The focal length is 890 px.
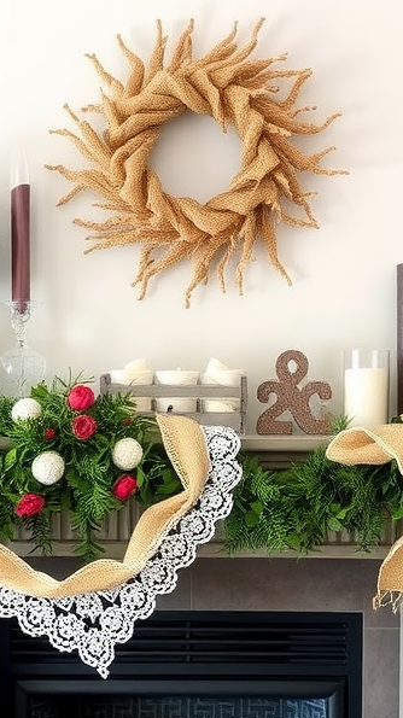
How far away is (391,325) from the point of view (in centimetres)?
194

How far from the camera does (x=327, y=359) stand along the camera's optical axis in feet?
6.31

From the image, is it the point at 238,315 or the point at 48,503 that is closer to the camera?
the point at 48,503

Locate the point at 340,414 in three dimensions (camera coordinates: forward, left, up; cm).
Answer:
(188, -29, -12)

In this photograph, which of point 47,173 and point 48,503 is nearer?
point 48,503

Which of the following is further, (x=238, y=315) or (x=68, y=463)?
(x=238, y=315)

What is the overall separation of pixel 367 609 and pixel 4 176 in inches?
47.6

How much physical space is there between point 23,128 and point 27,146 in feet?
0.13

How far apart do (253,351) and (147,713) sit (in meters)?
0.86

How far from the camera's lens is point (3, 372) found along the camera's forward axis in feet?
6.25

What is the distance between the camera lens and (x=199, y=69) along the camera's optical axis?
6.16 ft

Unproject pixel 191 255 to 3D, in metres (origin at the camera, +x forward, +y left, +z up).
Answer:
(1.91, 0.02, 0.22)

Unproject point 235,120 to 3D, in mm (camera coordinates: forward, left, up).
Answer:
(1886, -71, 492)

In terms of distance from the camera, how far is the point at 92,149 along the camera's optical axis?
1877 mm

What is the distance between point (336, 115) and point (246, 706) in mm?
1307

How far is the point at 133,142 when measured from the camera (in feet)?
6.14

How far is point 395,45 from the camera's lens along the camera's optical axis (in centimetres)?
196

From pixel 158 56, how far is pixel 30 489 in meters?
0.93

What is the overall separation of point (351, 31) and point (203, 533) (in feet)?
3.69

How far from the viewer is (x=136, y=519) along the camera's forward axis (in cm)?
173

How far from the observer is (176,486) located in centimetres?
163
